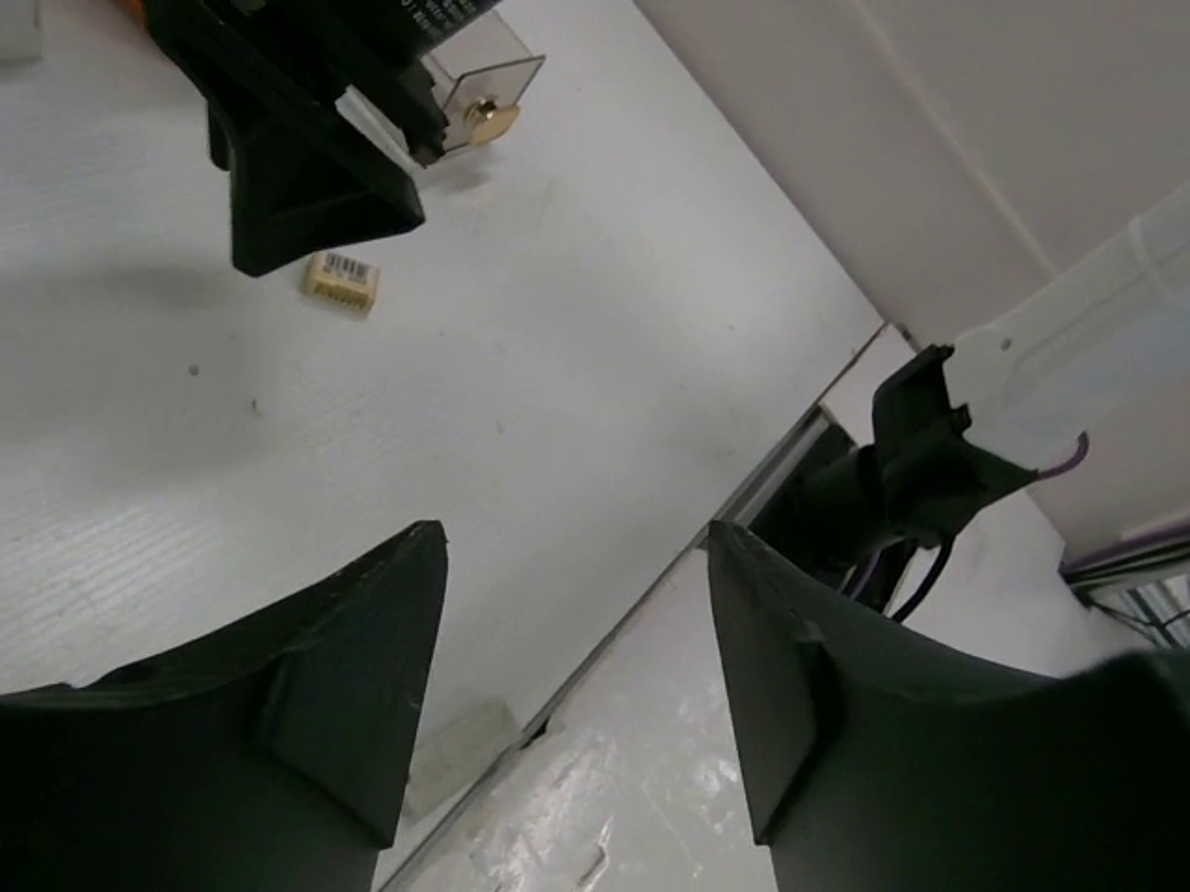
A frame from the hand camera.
the small tan eraser width, estimated (cm): 2.3
which farther the small tan eraser or the gold knob: gold knob
the small tan eraser max extent (cm): 3.3
the gold knob located at x=489, y=121 to the small tan eraser located at x=341, y=279 dist (cm): 16.0
